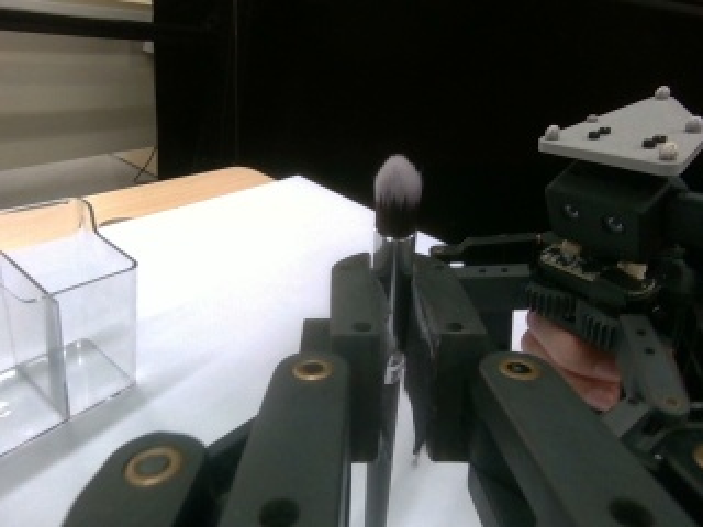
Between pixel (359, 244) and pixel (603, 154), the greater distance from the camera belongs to pixel (359, 244).
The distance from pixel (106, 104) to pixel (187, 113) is 0.40 metres.
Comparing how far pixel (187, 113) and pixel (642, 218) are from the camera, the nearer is pixel (642, 218).
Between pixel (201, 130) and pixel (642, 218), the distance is 1.40 metres.
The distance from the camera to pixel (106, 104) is 1.53 metres.
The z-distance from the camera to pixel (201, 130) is 1.40 metres.
